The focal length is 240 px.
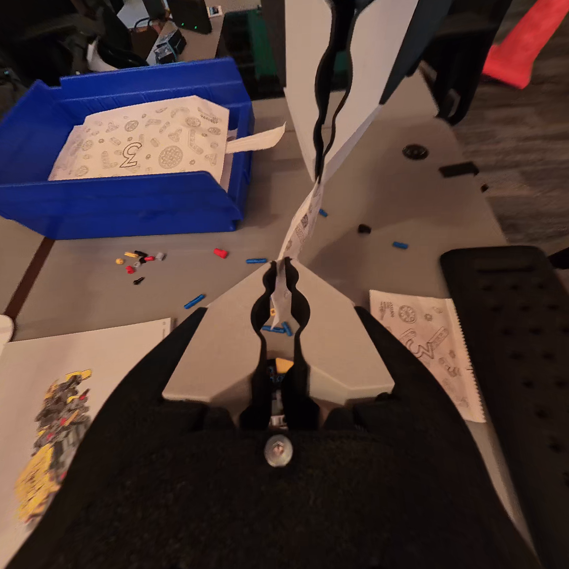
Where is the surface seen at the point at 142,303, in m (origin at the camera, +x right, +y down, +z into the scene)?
(-0.166, 0.022, 0.280)

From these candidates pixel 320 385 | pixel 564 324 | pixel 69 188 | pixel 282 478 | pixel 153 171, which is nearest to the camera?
pixel 282 478

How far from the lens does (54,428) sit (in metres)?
0.227

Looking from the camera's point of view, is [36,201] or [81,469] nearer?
[81,469]

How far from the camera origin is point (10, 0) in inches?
27.84

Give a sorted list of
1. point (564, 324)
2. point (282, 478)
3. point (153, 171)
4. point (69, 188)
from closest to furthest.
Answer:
1. point (282, 478)
2. point (564, 324)
3. point (69, 188)
4. point (153, 171)

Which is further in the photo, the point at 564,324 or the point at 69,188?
the point at 69,188

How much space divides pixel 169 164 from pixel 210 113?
101 millimetres

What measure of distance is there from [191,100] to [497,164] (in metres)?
1.566

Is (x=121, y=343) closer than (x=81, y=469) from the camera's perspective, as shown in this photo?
No

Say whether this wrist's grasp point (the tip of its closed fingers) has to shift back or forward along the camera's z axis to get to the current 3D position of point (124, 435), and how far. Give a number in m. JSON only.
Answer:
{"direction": "back", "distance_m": 0.097}

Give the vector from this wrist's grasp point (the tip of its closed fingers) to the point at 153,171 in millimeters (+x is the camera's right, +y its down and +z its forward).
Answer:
(-164, -127, 146)

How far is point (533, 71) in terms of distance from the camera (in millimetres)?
1550

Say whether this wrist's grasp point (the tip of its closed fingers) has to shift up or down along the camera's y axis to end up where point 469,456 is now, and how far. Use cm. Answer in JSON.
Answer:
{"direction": "down", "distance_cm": 5.2}

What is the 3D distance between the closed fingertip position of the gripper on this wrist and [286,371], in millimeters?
113

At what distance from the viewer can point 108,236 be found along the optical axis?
32.5 cm

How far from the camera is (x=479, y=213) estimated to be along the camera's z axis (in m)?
0.292

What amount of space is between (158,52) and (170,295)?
59.6 cm

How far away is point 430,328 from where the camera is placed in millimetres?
230

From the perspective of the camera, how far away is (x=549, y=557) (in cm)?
15.8

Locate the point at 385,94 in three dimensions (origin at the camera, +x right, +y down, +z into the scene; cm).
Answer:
(5.6, -10.5, 13.2)

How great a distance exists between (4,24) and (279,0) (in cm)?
114.5

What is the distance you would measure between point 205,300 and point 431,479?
259 millimetres

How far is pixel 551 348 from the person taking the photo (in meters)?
0.203

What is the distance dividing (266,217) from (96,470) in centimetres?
29.9

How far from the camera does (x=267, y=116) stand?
41.7 centimetres

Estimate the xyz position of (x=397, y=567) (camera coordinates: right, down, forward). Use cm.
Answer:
(1.7, 4.4, 3.7)
